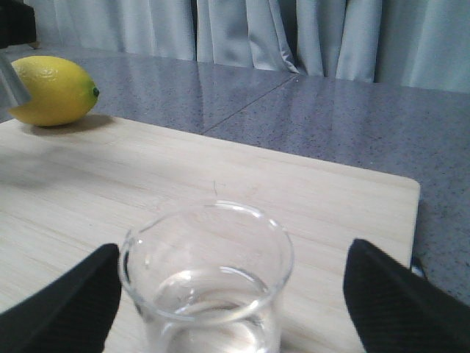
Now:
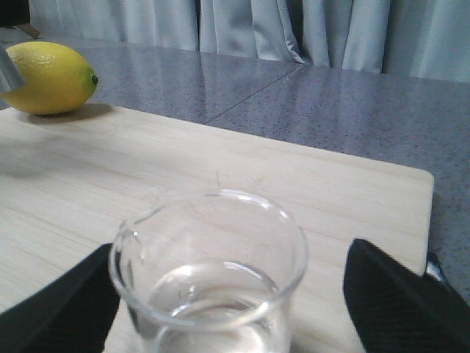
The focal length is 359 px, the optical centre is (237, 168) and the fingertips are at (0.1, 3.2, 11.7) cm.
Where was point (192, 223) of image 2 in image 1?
[191, 231]
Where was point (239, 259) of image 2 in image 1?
[234, 264]
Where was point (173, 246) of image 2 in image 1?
[174, 253]
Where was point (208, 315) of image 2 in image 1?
[206, 314]
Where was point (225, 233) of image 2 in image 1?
[221, 241]
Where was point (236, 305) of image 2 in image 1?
[231, 306]
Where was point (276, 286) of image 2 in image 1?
[267, 288]
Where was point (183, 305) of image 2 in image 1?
[184, 307]
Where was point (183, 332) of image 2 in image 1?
[184, 329]
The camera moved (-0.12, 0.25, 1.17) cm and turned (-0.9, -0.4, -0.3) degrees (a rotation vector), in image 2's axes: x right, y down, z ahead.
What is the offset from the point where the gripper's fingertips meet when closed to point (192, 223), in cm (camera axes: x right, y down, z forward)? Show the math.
Match in image 1: (191, 231)
Lens distortion: small
With the camera's turn undone = (191, 231) rotated by (0.9, 0.4, 0.3) degrees = (193, 225)
Parallax in y = 225 - 223 = 2 px, too small to triangulate
Estimated depth: about 10.4 cm
Right of the camera = (x - centre x) * depth / focal length = (192 - 237) * 10.4 / 359 = -1.3 cm
Down from the camera = (y - centre y) * depth / focal length = (223 - 168) * 10.4 / 359 = 1.6 cm
From the fingertips = (right, down, depth) - fingertips = (-1.3, 1.6, 10.4) - (0.1, 3.2, 11.7) = (-1.4, -1.6, -1.3) cm
Between the fingers? no
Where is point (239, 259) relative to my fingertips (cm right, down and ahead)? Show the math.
Match in image 1: (234, 264)
Lens distortion: small
With the camera's turn undone = (234, 264) rotated by (0.9, 0.4, 0.3) degrees = (236, 258)
Parallax in x = 236 - 239 = -3 px, too small to triangulate
Estimated depth: about 11.3 cm
Right of the camera = (x - centre x) * depth / focal length = (239 - 237) * 11.3 / 359 = 0.1 cm
Down from the camera = (y - centre y) * depth / focal length = (259 - 168) * 11.3 / 359 = 2.9 cm
From the fingertips = (right, down, depth) - fingertips = (0.1, 2.9, 11.3) - (0.1, 3.2, 11.7) = (0.0, -0.3, -0.4) cm
Between the fingers? yes
